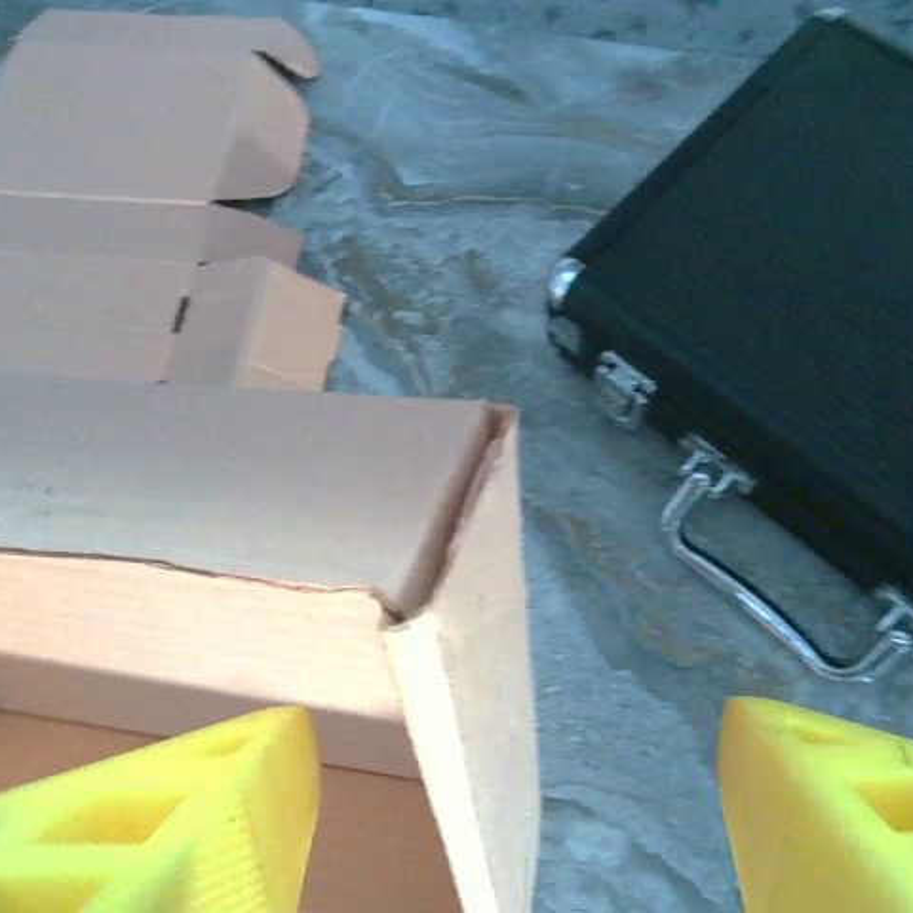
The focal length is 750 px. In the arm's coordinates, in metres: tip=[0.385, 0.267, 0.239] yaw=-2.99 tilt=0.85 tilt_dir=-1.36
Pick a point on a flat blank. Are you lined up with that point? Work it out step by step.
Flat blank: at (111, 210)
Going straight down, the gripper lands at: (561, 765)
Offset right in the picture ≈ -0.219 m
Offset up in the picture ≈ 0.269 m
Picture right, in the arm's axes = (cos(yaw), sin(yaw)) = (cos(-2.99), sin(-2.99)) = (-0.989, -0.151)
Picture up, in the arm's axes = (-sin(yaw), cos(yaw)) = (0.151, -0.989)
Move = offset right × picture right + offset up × picture up = -0.219 × (-0.989, -0.151) + 0.269 × (0.151, -0.989) = (0.257, -0.233) m
Target = tip + move = (0.385, 0.267) + (0.257, -0.233) = (0.642, 0.034) m
Distance to move = √(0.257² + (-0.233)²) = 0.347 m
Lined up (within 0.02 m)? 0.347 ≥ 0.02, so no
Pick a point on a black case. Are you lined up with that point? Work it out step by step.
Black case: at (893, 324)
Going straight down, the gripper lands at: (561, 765)
Offset right in the picture ≈ 0.137 m
Offset up in the picture ≈ 0.153 m
Picture right, in the arm's axes = (cos(yaw), sin(yaw)) = (cos(-2.99), sin(-2.99)) = (-0.989, -0.151)
Picture up, in the arm's axes = (-sin(yaw), cos(yaw)) = (0.151, -0.989)
Move = offset right × picture right + offset up × picture up = 0.137 × (-0.989, -0.151) + 0.153 × (0.151, -0.989) = (-0.112, -0.172) m
Target = tip + move = (0.385, 0.267) + (-0.112, -0.172) = (0.273, 0.095) m
Distance to move = √((-0.112)² + (-0.172)²) = 0.205 m
Lined up (within 0.02 m)? 0.205 ≥ 0.02, so no
